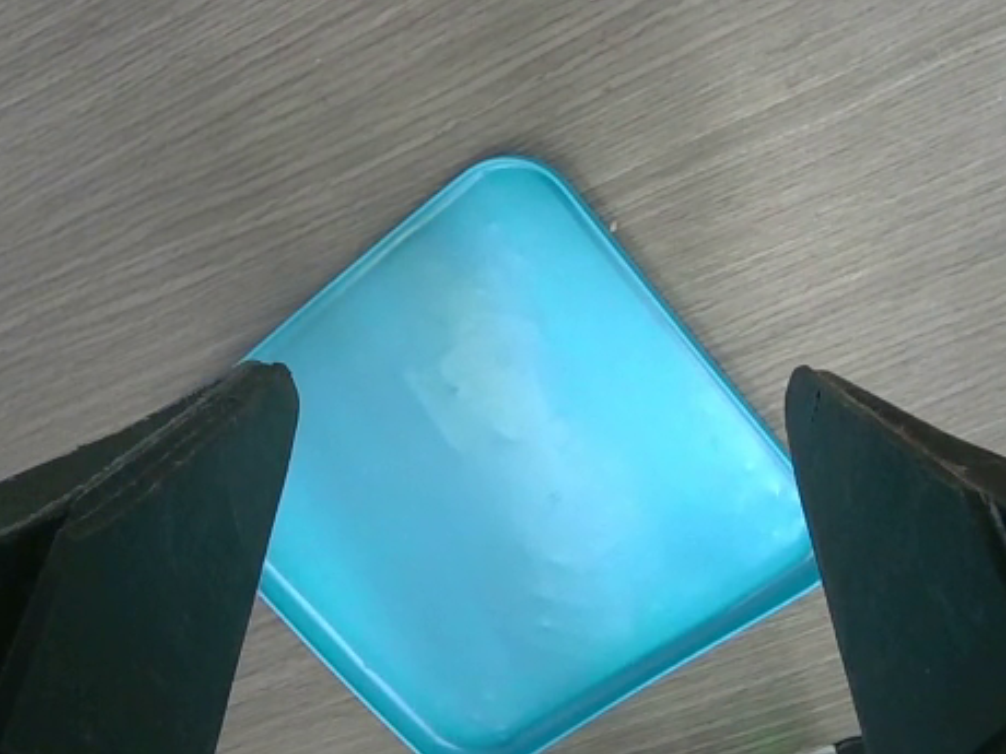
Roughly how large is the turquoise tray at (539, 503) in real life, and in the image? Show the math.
Actual span: about 18.6 cm
Edge pixels: (331, 284), (649, 681)
Apparent span = sqrt((649 - 331)^2 + (681 - 284)^2) = 509 px
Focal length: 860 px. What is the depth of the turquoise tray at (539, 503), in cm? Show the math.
Distance from the camera = focal length * actual span / apparent span = 860 * 18.6 / 509 = 31.4 cm
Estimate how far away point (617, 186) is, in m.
0.276
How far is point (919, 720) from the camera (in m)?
0.098
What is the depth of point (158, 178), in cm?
29.1
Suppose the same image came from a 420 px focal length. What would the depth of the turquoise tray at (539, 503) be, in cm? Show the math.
Distance from the camera = focal length * actual span / apparent span = 420 * 18.6 / 509 = 15.3 cm
